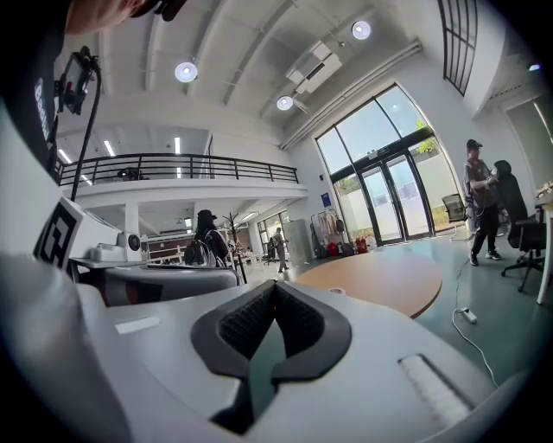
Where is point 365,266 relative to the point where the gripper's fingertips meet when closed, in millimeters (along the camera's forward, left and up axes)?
(761, -696, -322)

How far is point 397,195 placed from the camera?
290.9 centimetres

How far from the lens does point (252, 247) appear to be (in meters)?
6.264

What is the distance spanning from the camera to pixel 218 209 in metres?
4.622

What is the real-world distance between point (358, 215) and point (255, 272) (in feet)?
14.522

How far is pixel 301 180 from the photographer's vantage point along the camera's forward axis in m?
5.189

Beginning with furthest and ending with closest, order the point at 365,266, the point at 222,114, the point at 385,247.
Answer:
the point at 222,114 → the point at 385,247 → the point at 365,266

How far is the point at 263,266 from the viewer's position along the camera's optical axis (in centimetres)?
569.1

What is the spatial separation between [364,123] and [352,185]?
2119 millimetres

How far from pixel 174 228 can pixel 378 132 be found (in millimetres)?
8204

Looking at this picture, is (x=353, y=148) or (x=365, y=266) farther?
(x=353, y=148)

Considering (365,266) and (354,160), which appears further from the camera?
(354,160)

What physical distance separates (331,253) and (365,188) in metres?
2.411

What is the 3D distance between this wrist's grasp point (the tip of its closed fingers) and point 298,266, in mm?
4319

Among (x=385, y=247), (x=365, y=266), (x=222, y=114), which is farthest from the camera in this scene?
(x=222, y=114)

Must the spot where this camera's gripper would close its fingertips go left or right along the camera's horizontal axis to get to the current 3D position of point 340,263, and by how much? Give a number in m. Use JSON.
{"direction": "right", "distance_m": 0.616}

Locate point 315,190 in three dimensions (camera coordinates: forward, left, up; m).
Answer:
(4.737, -1.485, 1.010)

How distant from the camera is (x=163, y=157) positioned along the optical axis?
308.0cm

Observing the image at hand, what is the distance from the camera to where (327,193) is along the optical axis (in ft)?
14.342

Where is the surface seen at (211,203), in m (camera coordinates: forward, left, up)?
(3.794, 2.004, 0.431)

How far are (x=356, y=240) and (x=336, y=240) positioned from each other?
0.637m

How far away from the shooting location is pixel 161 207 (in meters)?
3.133

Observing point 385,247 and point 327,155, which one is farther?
point 327,155

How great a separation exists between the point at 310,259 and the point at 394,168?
4100 millimetres

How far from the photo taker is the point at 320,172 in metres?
4.515

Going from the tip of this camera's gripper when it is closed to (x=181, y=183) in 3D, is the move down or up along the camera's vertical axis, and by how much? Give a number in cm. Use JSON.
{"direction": "up", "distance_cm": 87.2}

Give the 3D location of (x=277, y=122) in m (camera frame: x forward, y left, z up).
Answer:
(5.014, -0.072, 4.182)
